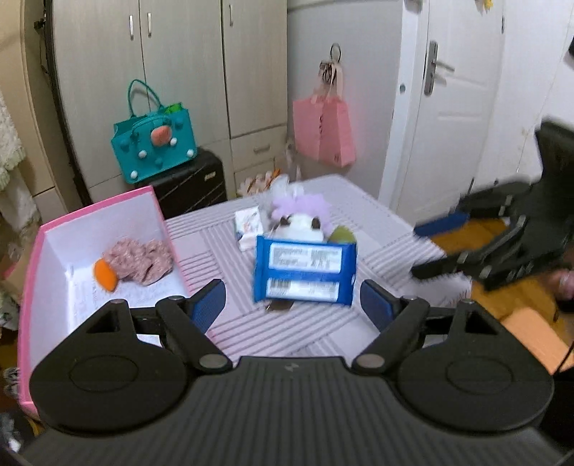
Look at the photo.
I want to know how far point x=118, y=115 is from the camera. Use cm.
Estimated at 82.4 cm.
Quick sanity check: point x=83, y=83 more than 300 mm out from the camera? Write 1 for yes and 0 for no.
1
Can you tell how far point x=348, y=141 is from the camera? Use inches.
40.2 in.
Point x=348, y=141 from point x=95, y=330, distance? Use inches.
They're about 41.9 in apart.
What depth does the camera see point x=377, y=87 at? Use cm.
It's about 84.1 cm away.
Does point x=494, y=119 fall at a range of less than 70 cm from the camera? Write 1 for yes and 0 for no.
0
